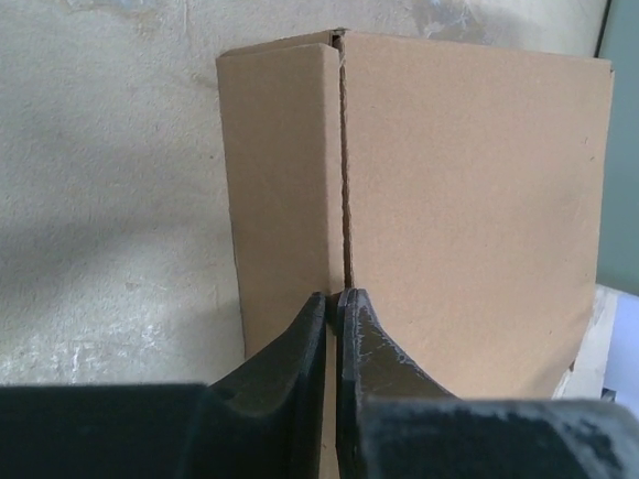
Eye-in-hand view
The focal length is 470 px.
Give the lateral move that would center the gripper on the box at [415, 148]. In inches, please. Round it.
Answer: Right: 1 inch.
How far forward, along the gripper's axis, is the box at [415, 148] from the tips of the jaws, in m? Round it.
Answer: 0.05 metres.
